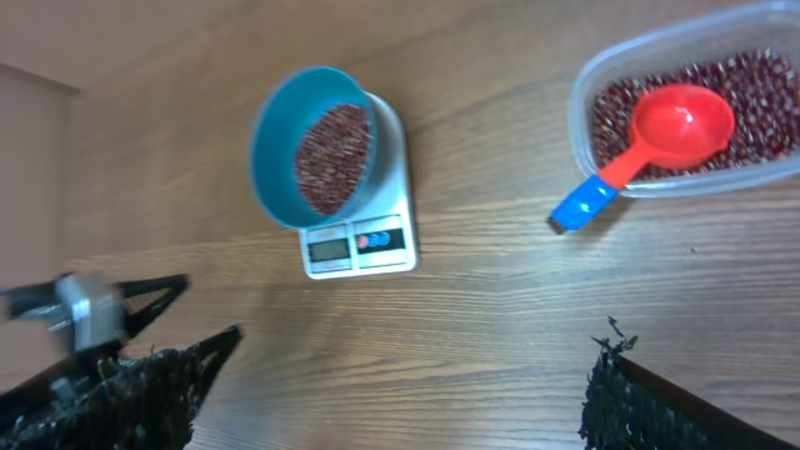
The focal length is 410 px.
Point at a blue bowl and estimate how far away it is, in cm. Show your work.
Position in the image: (320, 88)
Opposite edges: (313, 68), (313, 226)
Size in the image = 226 - 68 = 158 px
Physical size ≈ 16.6 cm
Distance from the camera = focal length * physical size / size in the image = 410 * 16.6 / 158 = 43.1 cm
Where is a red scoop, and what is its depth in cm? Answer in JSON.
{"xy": [681, 124], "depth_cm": 30.1}
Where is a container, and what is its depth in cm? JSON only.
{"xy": [759, 25], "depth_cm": 27.8}
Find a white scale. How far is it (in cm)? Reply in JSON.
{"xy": [363, 245], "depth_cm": 47.3}
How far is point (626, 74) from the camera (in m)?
0.33
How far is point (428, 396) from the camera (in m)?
0.44
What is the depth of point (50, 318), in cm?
28.3
